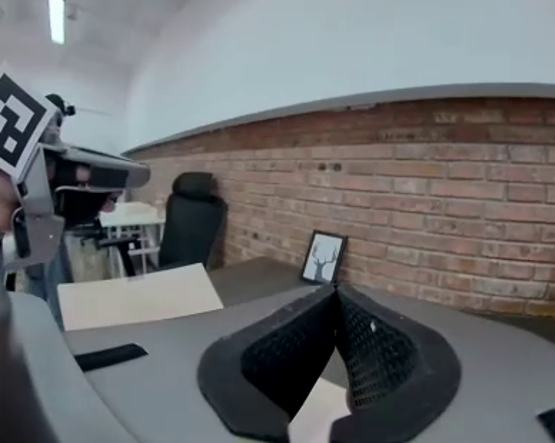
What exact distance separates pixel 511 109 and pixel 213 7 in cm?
197.9

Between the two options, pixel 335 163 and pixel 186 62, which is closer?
pixel 335 163

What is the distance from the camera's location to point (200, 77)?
4.124ft

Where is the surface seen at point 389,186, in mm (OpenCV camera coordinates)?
(368, -110, 640)

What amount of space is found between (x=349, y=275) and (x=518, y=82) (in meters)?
0.815

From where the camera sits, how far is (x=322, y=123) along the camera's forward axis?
798mm

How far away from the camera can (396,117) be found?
0.585 meters

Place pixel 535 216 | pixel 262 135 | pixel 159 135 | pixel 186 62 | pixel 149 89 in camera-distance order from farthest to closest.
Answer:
pixel 149 89 > pixel 159 135 > pixel 186 62 > pixel 262 135 > pixel 535 216

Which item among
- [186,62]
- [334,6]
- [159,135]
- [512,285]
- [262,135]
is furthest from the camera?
[159,135]

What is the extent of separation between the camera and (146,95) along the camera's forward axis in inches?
91.25

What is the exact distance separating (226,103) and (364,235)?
93.7 cm

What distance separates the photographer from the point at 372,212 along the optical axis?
697 millimetres

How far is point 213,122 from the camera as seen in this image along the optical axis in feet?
3.728

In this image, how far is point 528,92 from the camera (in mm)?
239

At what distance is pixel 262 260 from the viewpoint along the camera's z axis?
103.1 cm

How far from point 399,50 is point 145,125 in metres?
2.677

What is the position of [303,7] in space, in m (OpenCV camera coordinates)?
(0.053, -0.885, 0.640)

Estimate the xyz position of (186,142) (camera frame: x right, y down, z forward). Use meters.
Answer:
(-0.772, -0.621, 1.714)

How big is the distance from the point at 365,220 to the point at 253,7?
1272 mm

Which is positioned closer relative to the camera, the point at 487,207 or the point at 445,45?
the point at 445,45

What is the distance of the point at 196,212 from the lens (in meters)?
1.369

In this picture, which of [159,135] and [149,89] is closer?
[159,135]

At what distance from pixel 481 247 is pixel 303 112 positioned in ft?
2.642
